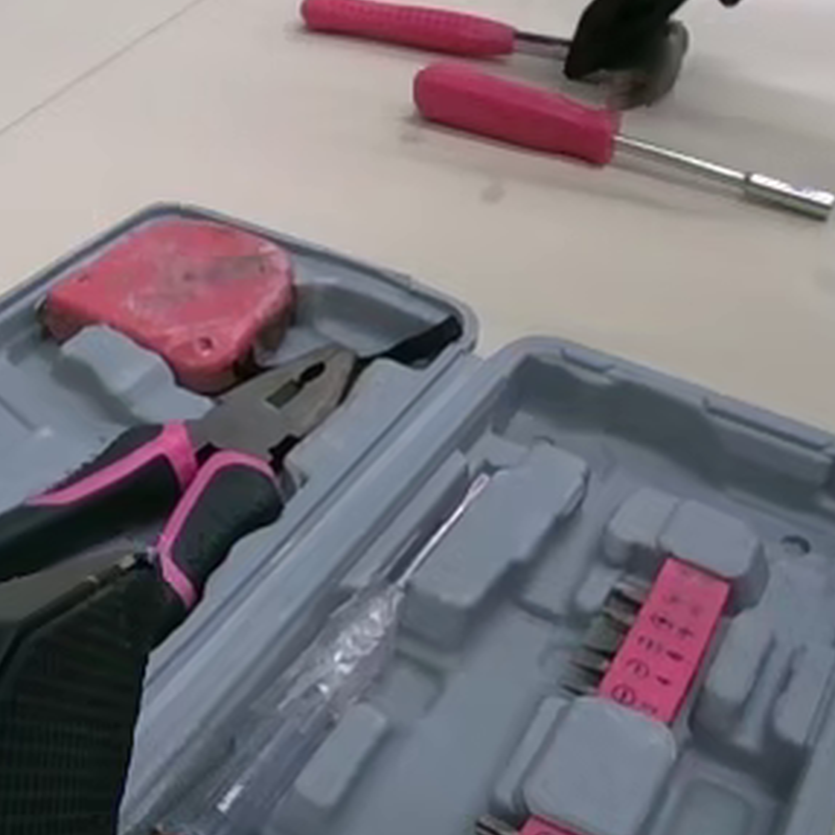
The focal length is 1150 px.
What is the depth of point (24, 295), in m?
0.318
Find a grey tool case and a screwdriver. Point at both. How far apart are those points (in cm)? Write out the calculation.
Grey tool case: pixel (629, 466), depth ≈ 30.3 cm
Screwdriver: pixel (481, 103), depth ≈ 45.4 cm
Difference in the image plane ≈ 15.0 cm
Depth difference = 45.4 − 30.3 = 15.1 cm
Distance = √(difference in the image plane² + depth difference²) = √(15.0² + 15.1²) = 21.3 cm
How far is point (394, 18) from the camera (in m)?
0.523
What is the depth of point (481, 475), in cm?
28.4
